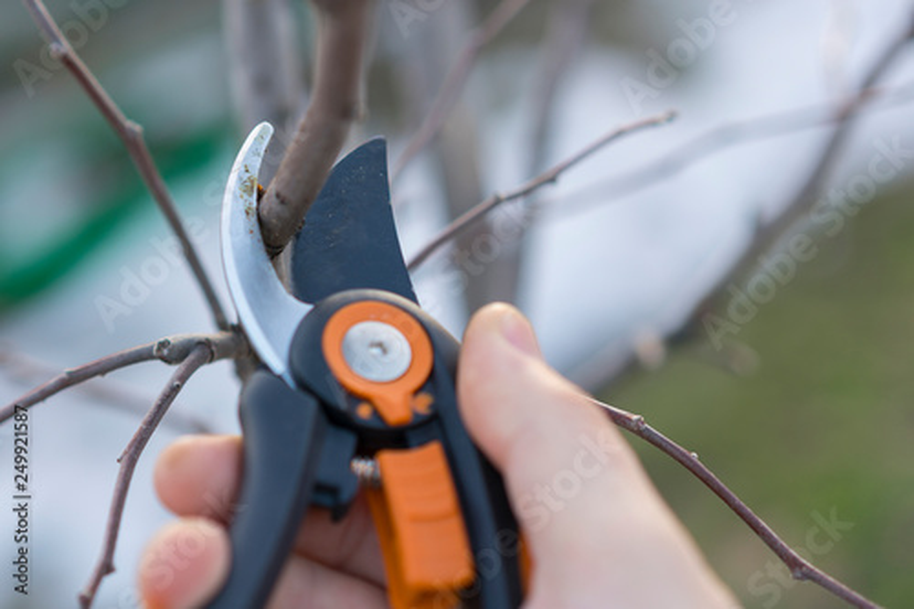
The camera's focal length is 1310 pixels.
(1) Compute the norm of the vector from the spot at pixel (x=379, y=196) to the orange pivot nut at pixel (x=384, y=388). Use inches.
Solution: 1.9 inches.
(2) Does the spot at pixel (x=298, y=297) fall at a range of less than 6 inches from the camera?
Solution: No.
(3) Tell me the distance between the pivot bolt at pixel (x=377, y=352) and the curved metal blade at pixel (x=255, y=264). Use inches.
Solution: 1.3 inches.
(4) Need depth of the curved metal blade at pixel (x=255, y=264) from the camera. Use inches.
Solution: 11.3 inches.
(5) distance camera the spot at pixel (x=379, y=196)
Use inches.
Solution: 12.2 inches.
